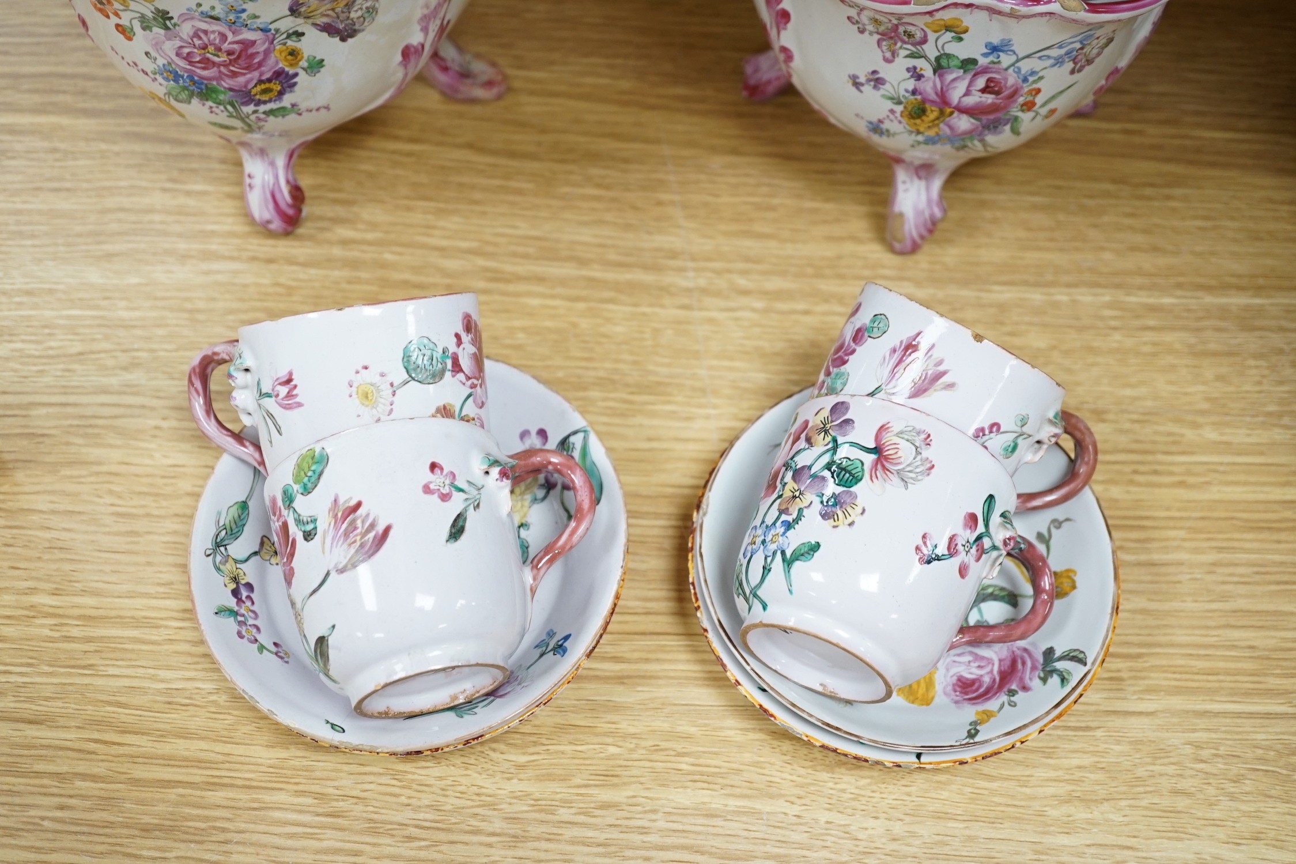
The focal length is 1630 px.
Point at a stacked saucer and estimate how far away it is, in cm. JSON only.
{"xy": [993, 605], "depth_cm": 50.7}
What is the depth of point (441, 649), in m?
0.440
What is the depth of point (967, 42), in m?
0.484
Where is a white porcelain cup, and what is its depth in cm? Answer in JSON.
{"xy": [411, 558], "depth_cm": 44.0}
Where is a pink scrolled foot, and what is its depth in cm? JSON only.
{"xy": [915, 202], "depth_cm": 57.1}
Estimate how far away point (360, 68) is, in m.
0.513
